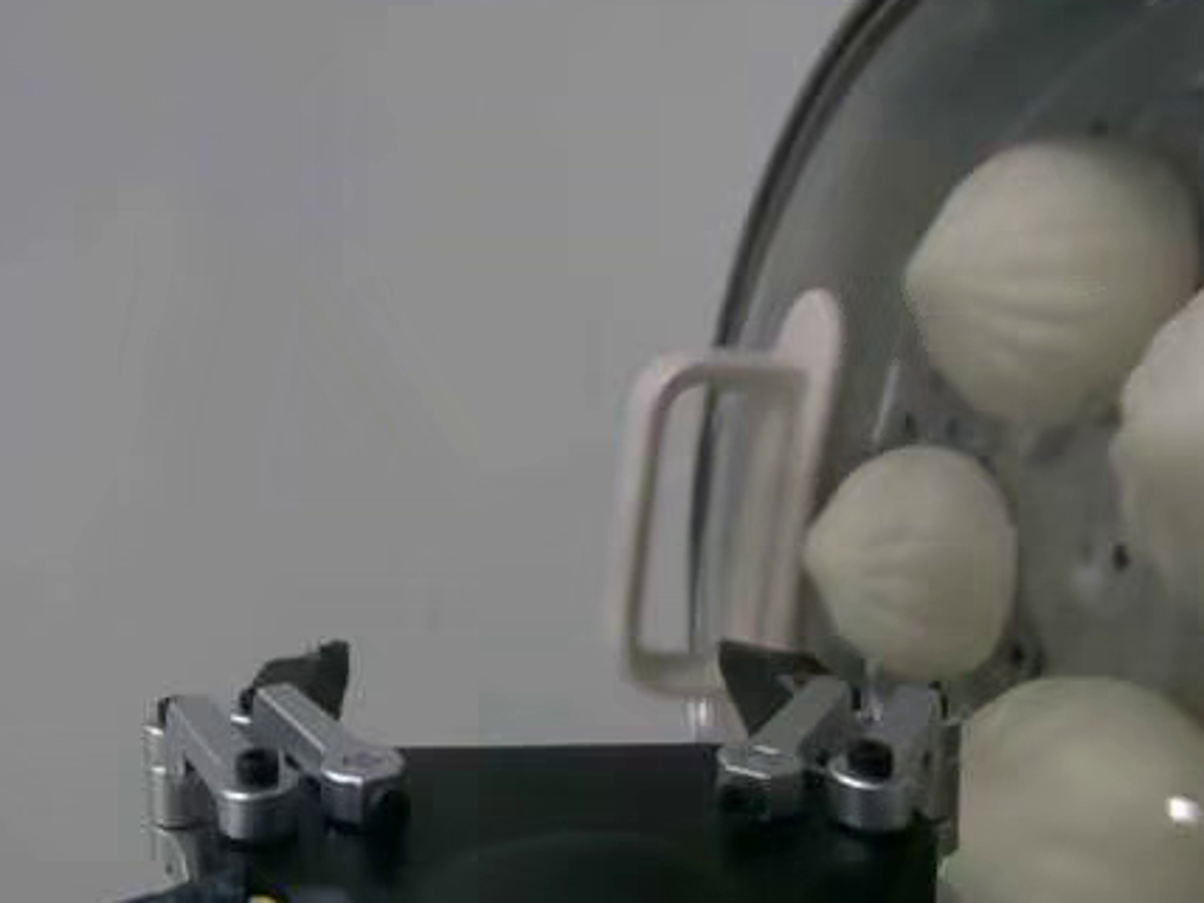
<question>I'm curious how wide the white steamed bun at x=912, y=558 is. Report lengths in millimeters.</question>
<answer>64 millimetres</answer>
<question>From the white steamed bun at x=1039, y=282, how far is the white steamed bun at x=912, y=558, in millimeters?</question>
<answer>94 millimetres</answer>
